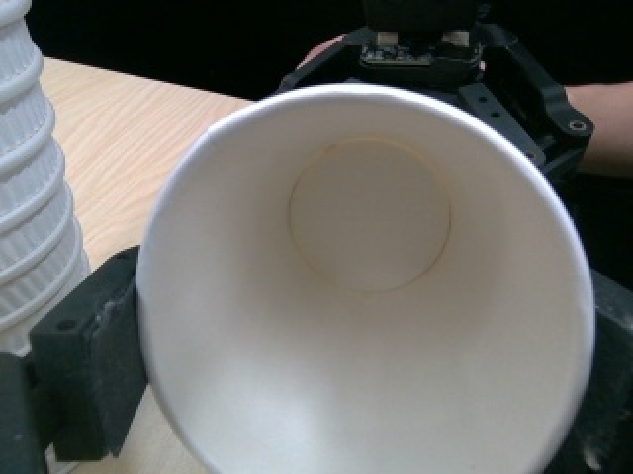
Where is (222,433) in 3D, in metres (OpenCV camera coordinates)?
(-0.018, 0.038, 0.081)

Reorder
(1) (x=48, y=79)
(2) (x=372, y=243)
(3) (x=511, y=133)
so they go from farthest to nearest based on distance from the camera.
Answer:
(1) (x=48, y=79), (3) (x=511, y=133), (2) (x=372, y=243)

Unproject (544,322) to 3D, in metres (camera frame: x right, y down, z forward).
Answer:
(0.039, 0.015, 0.076)

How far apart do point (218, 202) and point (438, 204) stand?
5.9cm

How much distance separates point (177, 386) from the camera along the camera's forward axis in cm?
7.9

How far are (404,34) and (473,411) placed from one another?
15.1cm

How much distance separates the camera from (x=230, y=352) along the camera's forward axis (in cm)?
9.1

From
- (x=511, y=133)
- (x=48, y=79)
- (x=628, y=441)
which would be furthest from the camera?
(x=48, y=79)

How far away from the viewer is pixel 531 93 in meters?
0.158

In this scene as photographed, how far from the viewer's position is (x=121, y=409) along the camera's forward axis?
6.9 cm

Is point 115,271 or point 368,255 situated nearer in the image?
point 115,271

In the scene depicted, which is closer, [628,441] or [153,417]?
[628,441]

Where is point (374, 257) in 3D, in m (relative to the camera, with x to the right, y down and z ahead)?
(0.017, 0.006, 0.128)

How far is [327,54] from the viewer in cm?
18.5

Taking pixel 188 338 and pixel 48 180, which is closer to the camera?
pixel 188 338

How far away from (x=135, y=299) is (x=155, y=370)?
0.045 ft

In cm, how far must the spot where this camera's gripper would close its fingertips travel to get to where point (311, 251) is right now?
1.7

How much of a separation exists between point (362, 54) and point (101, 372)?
16.3 centimetres

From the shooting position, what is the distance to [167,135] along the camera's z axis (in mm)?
413

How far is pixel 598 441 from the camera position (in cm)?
7.0

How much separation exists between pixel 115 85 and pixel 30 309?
44.5 centimetres

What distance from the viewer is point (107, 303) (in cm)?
6.8

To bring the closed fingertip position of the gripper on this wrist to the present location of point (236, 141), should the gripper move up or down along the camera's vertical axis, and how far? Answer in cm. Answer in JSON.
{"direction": "up", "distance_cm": 2.4}

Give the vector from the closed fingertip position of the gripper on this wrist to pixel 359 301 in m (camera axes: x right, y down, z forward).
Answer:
(0.009, 0.011, 0.014)

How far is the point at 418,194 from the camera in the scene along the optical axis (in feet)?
0.374

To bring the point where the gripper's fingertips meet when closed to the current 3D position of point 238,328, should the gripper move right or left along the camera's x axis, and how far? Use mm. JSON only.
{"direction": "left", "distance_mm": 21}

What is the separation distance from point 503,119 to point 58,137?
380 millimetres
